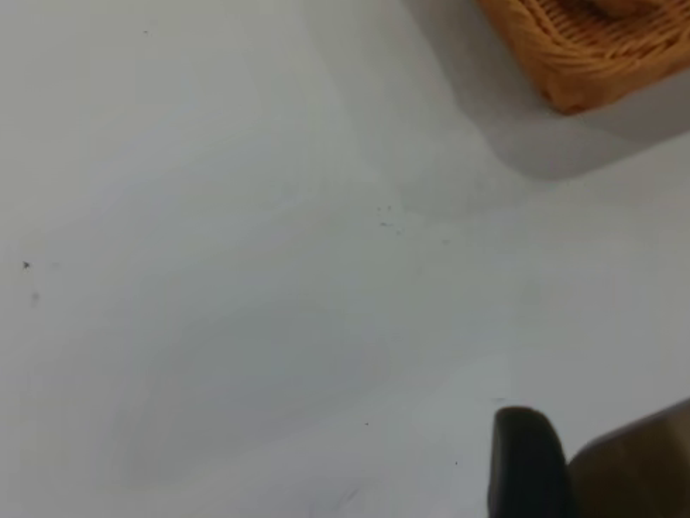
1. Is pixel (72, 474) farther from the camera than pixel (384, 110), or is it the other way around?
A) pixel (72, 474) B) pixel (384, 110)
B) pixel (384, 110)
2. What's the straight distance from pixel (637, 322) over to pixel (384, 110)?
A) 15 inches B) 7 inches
B) 7 inches
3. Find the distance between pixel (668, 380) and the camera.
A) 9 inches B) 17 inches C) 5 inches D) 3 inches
B) 17 inches
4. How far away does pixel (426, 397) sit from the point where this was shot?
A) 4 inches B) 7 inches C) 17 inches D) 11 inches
C) 17 inches
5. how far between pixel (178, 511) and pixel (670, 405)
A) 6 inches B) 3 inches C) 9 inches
C) 9 inches
